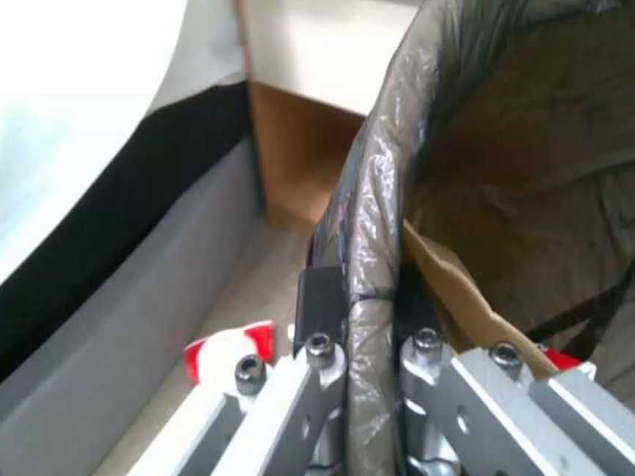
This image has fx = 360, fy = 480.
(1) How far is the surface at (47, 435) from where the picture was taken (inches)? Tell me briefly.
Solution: 20 inches.
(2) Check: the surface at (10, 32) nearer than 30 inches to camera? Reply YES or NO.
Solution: YES.
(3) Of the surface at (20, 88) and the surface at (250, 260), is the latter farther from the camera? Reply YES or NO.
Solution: YES.
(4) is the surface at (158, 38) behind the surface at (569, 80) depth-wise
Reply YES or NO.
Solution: YES.
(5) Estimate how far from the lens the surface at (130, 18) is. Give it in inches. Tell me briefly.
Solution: Approximately 16 inches.
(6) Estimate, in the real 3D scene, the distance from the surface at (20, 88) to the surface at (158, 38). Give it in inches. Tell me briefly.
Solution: Around 6 inches, point to point.
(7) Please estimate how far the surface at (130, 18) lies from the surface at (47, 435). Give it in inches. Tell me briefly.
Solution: 17 inches or so.
